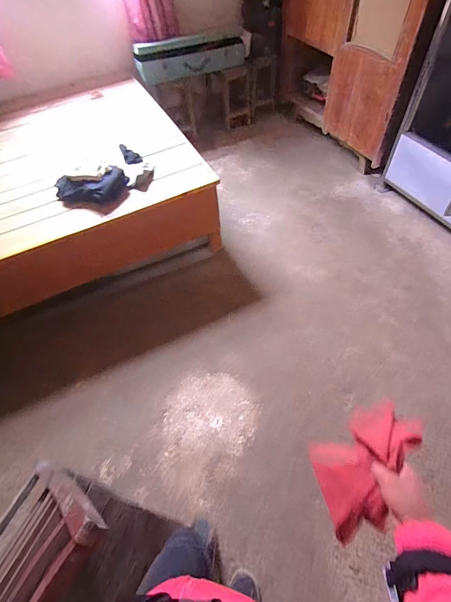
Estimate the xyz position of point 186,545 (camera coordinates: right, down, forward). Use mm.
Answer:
(-83, 515, 647)

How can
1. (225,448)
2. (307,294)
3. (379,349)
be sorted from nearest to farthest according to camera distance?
1. (225,448)
2. (379,349)
3. (307,294)

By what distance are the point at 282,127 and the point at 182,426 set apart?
2.397m

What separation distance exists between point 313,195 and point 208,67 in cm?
114.0

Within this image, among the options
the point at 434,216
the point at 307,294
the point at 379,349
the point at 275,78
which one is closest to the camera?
the point at 379,349

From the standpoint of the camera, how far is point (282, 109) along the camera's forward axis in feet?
8.148

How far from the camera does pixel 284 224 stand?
1.913m

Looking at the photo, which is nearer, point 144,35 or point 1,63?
point 1,63

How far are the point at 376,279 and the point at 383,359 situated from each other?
0.433m

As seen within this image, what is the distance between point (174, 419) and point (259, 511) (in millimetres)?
461

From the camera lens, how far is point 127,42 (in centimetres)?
220.0

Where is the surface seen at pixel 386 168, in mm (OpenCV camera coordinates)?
(983, -811, 1881)

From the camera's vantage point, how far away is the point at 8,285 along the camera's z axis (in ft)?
4.562

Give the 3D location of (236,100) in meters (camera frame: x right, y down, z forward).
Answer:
(0.089, -1.576, 2.417)

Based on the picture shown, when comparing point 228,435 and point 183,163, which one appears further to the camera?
point 183,163

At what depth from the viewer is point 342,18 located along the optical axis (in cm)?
171.6

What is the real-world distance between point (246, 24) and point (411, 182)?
1.563 m

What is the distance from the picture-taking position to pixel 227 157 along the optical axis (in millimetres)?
2424

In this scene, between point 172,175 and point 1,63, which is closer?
point 172,175

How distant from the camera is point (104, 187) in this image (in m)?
1.342

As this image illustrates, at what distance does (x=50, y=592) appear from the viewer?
0.602 meters

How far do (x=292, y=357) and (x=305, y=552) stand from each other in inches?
27.39

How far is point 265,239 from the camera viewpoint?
185.2 centimetres
